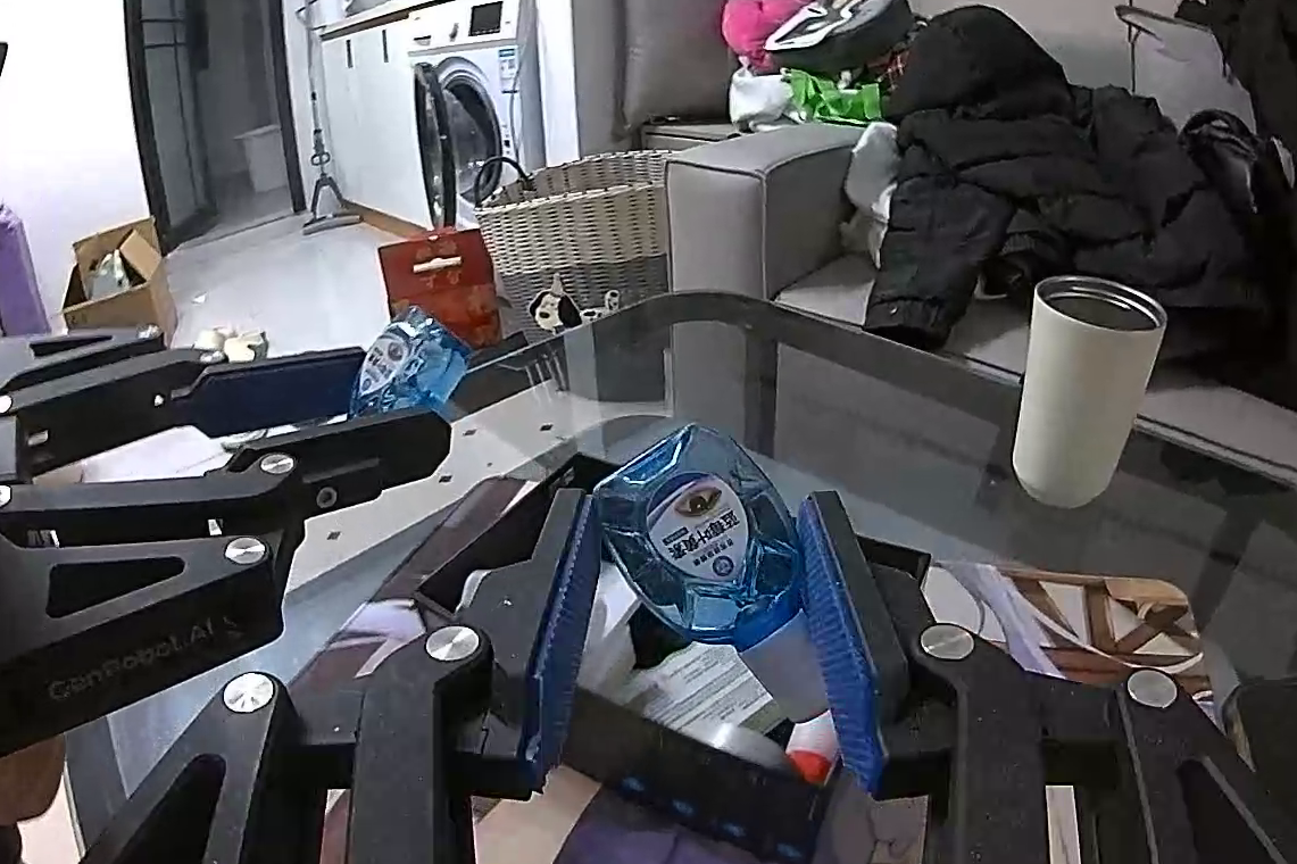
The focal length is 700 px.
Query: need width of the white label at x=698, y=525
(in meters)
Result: 0.017
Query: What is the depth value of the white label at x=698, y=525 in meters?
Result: 0.114
